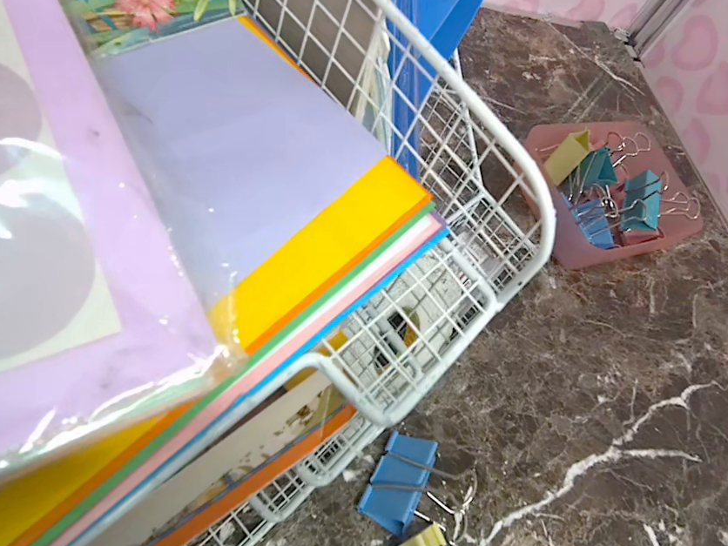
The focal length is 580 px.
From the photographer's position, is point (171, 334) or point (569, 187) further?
point (569, 187)

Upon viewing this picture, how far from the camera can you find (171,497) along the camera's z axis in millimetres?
173

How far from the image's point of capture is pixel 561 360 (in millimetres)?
459

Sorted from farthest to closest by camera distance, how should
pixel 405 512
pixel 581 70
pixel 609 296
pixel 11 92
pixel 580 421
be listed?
pixel 581 70 > pixel 609 296 > pixel 580 421 > pixel 405 512 > pixel 11 92

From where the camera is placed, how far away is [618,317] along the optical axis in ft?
1.652

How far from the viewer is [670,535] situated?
41.7 centimetres

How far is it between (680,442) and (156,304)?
46.4 cm

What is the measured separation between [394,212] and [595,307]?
1.219ft

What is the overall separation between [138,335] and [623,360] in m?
0.446

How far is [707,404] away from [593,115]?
12.78 inches

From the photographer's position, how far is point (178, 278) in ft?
0.466

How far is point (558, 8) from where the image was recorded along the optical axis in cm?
72.6

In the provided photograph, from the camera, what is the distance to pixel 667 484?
43.6 cm

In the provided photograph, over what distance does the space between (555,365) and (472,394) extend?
0.084m

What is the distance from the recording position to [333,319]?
0.168 metres

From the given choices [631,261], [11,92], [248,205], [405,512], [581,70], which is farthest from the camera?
[581,70]

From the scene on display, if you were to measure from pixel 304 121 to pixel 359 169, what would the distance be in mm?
24

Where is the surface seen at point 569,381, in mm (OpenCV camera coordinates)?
(165, 81, 451)

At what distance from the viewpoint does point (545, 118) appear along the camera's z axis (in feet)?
2.004

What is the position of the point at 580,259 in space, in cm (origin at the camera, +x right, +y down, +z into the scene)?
(19.2, -1.2, 49.5)

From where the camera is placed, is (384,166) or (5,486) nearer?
(5,486)

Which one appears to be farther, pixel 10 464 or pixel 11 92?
pixel 11 92

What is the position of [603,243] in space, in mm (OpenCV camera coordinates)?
(221, -26, 512)
